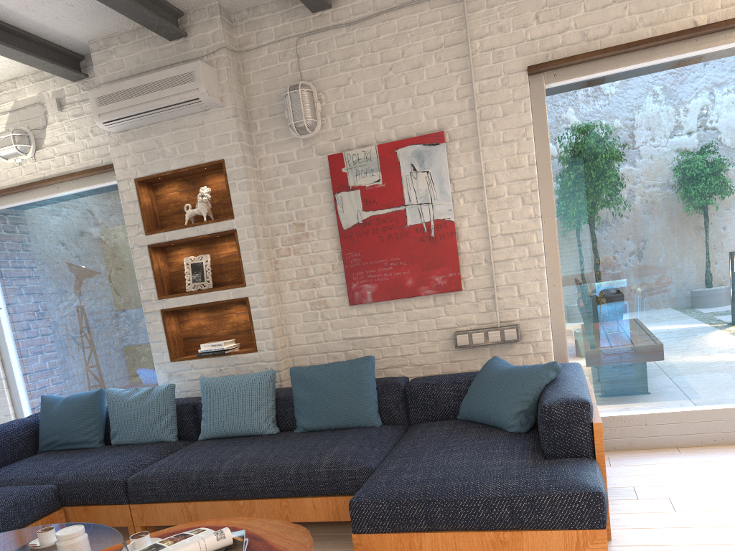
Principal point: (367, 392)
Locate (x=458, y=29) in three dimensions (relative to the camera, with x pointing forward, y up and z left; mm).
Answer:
(3622, 2098, -526)

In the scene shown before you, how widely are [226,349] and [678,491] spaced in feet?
9.39

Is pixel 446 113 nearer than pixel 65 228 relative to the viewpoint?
Yes

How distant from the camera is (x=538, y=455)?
2764mm

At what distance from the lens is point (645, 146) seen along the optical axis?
357 cm

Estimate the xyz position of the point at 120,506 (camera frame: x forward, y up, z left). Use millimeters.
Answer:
(3472, -637, 1372)

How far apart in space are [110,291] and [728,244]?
4.18 meters

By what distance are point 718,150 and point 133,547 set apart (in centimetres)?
359

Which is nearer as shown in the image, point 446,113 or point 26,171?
point 446,113

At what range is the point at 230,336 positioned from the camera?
175 inches

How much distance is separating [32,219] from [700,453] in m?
4.96

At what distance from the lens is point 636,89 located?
353cm

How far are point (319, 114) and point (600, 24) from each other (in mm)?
1662

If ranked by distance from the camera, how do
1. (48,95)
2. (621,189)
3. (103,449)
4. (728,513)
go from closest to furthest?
(728,513), (621,189), (103,449), (48,95)

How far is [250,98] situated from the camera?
4.04 metres

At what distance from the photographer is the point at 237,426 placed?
3.82 meters

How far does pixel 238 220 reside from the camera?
4.05 meters

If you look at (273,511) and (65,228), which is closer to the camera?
(273,511)

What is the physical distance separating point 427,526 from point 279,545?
68cm

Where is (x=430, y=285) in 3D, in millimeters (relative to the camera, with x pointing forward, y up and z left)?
(3940, 669, -395)

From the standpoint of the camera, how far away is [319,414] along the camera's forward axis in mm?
3676

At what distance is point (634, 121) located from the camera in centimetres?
356

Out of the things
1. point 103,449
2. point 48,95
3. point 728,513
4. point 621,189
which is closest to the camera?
point 728,513
